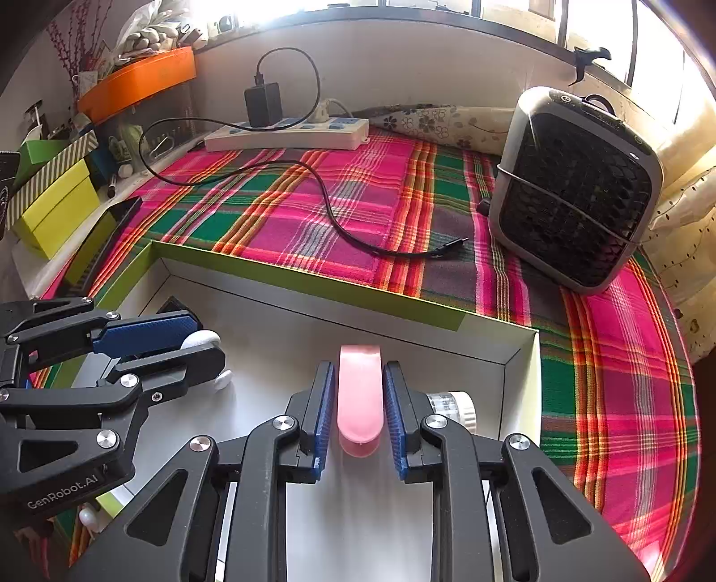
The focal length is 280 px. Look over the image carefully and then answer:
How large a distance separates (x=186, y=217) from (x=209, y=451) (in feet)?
0.81

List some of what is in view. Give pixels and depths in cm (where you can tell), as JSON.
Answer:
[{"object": "pink strip", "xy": [360, 393], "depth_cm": 10.5}, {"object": "grey fan heater", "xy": [577, 187], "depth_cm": 11.9}, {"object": "small white-capped clear container", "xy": [452, 405]}]

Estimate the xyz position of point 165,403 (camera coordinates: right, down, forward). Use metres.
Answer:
(-0.106, 0.057, 0.119)

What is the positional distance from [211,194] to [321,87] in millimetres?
278

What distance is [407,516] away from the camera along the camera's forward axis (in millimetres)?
90

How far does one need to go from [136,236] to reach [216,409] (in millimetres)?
226

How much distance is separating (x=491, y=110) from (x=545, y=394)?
338mm

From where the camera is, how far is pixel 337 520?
9.0 cm

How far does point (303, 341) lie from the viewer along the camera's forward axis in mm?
145

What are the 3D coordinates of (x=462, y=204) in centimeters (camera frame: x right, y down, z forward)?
(10.1, -9.0, 23.5)

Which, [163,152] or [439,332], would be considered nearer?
[439,332]

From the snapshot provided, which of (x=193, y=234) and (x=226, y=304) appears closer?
(x=226, y=304)

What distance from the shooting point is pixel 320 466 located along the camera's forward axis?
0.07 meters

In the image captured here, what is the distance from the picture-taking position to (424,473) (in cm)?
6.6

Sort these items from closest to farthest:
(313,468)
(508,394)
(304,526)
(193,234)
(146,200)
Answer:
(313,468) < (304,526) < (508,394) < (193,234) < (146,200)

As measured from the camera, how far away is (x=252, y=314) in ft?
0.51

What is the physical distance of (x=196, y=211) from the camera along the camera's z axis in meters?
0.23

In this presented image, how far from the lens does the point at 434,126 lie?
317 mm
